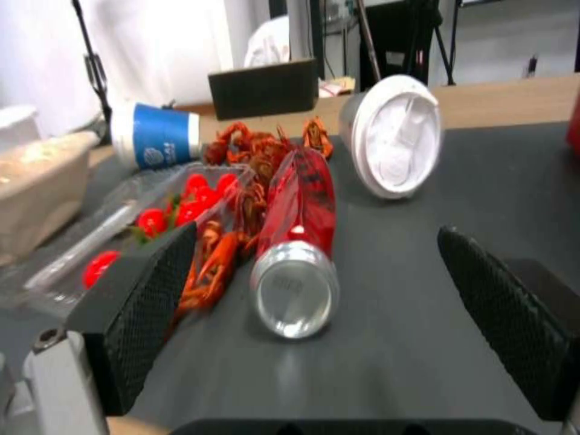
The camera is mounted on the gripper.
Give the 3D distance separating the red drink can at (297, 241) and pixel (27, 116).
(A) 262 mm (B) 544 mm (C) 126 mm (D) 1130 mm
(B)

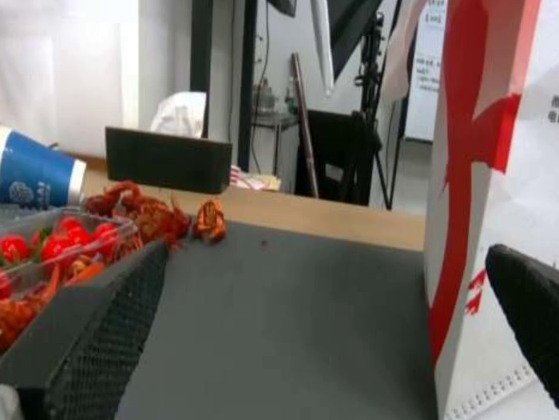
Give the 3D distance separating the blue paper cup at (27, 170) and pixel (132, 14).
(A) 222 mm (B) 406 mm
(B)

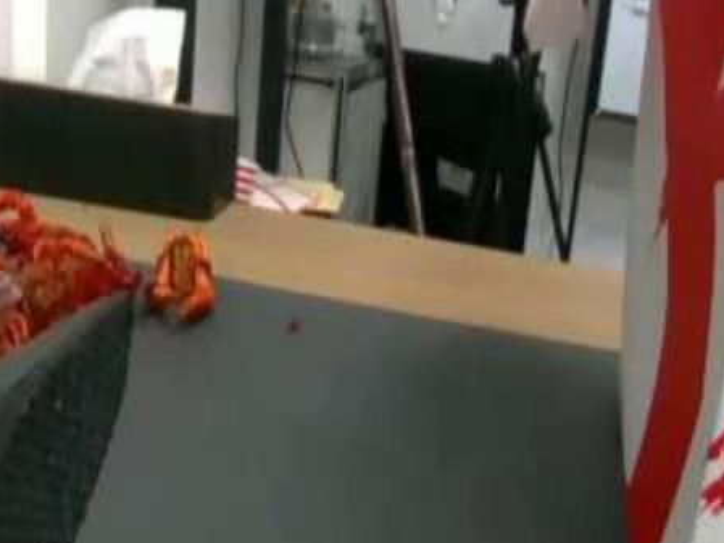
Give the 3D distance separating pixel (273, 490) and pixel (652, 416).
(A) 162 mm (B) 111 mm
(A)

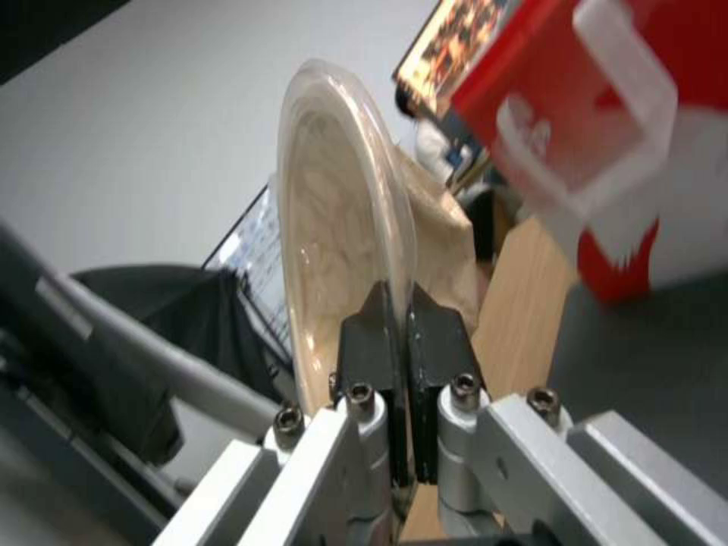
Give the 3D distance separating pixel (620, 251) and the takeout bag at (607, 143).
(A) 47 mm (B) 73 mm (C) 181 mm (D) 115 mm
(D)

